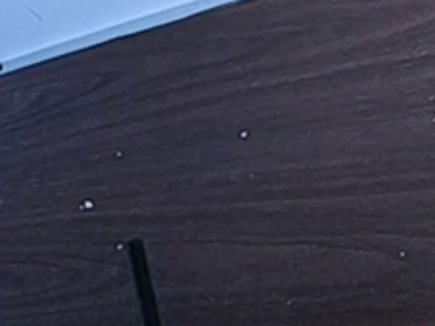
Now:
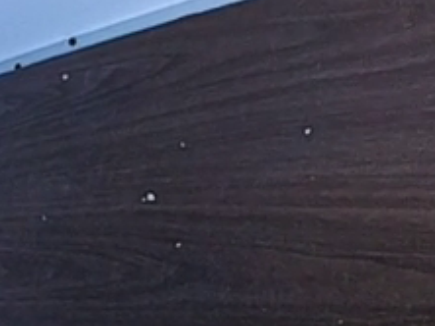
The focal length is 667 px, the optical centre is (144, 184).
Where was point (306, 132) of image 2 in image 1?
[242, 135]
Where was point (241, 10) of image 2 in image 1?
[173, 30]
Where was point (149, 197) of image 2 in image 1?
[87, 204]
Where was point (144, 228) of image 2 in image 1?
[82, 234]
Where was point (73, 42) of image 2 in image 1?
out of view
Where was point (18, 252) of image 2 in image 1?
out of view
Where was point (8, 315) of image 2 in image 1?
out of view
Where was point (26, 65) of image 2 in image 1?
out of view
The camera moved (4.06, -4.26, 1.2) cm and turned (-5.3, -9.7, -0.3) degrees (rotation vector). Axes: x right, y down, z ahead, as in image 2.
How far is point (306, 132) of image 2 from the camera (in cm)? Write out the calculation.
In image 1: (242, 135)
Lens distortion: small
With the camera's turn undone = (242, 135) rotated by (5.3, 9.7, 0.3) degrees = (364, 70)
Shift in y = 70 - 132 = -62 px
Pixels from centre = 70 - 184 = -114 px
Depth = (focal length * move down - pixels from centre * move ahead) / shift = (667 * (-4.26) - (-114) * 1.2) / (-62) = (-2841.42 - (-136.8)) / (-62) = -2704.62 / (-62) = 43.6 cm
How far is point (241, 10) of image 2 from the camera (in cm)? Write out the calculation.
In image 1: (173, 30)
Lens distortion: too large to triangulate
Depth ≈ 53.6 cm
